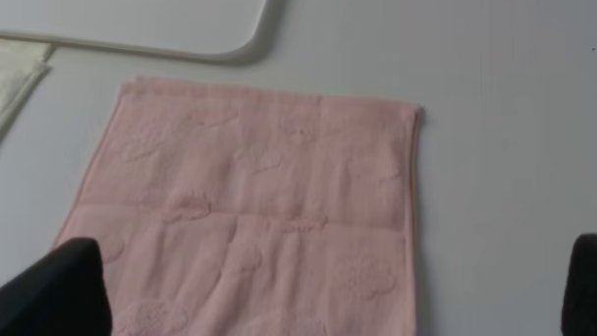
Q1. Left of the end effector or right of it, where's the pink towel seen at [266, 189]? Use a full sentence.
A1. Aligning the TCP with the pink towel seen at [266, 189] requires a shift to the left.

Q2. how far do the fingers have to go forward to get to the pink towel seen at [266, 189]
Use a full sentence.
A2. Along the gripper's pointing direction, the pink towel seen at [266, 189] lies ahead of the fingertips by 27.2 cm.

